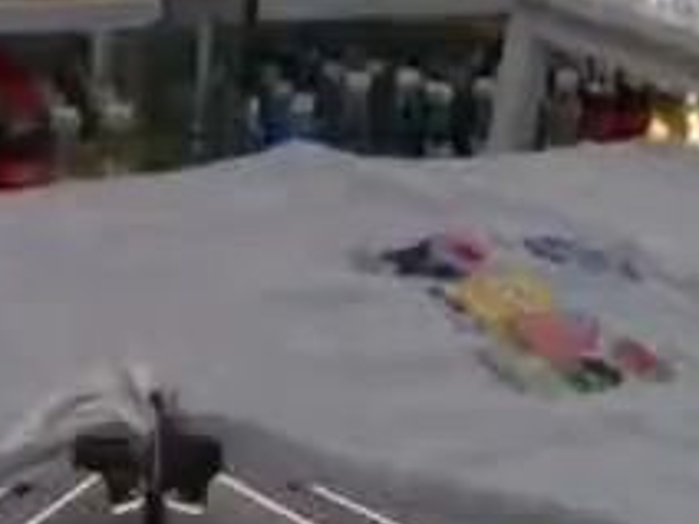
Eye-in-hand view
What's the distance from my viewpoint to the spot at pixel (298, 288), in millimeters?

Somewhere near 502 mm.

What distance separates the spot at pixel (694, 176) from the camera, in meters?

It's roughly 0.709 m from the lens.

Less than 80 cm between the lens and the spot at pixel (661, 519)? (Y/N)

Y

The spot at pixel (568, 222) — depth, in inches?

I'd estimate 24.4 in.

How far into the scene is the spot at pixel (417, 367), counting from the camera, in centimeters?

About 45.7 cm from the camera.

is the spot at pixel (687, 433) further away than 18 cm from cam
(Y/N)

Y

